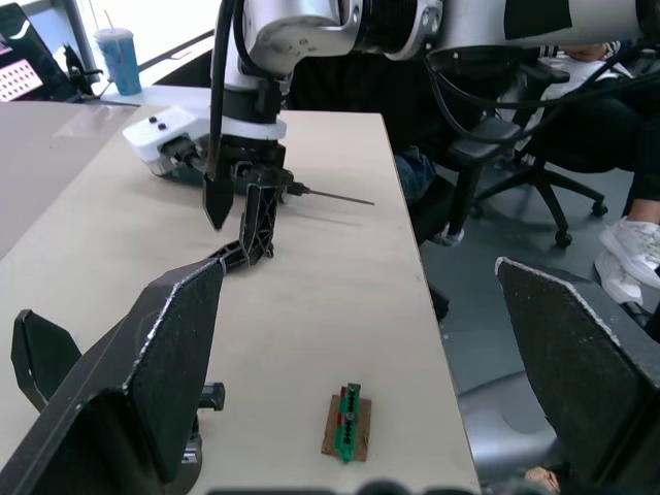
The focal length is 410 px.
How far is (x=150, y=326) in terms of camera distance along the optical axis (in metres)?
0.066

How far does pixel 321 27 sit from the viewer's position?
0.266 meters

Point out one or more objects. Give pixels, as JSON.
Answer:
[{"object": "office chair", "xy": [541, 175]}]

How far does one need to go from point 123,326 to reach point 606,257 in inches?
63.00

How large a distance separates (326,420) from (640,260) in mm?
1166

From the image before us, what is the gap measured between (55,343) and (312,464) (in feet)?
0.514

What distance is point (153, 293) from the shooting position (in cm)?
7.4

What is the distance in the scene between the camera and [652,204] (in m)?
1.095

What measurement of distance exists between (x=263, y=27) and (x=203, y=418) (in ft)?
0.850

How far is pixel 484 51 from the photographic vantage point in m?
0.274

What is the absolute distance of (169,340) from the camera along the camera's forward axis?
0.229 ft

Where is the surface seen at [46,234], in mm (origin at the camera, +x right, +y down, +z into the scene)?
(-286, -11, 407)

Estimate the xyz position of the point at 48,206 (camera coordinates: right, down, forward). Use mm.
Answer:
(-310, -43, 445)

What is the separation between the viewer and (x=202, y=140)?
1.022 ft

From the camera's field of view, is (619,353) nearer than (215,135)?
Yes

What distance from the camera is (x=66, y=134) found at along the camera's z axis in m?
0.587

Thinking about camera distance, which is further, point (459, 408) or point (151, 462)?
point (459, 408)

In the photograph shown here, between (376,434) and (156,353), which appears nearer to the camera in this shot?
(156,353)
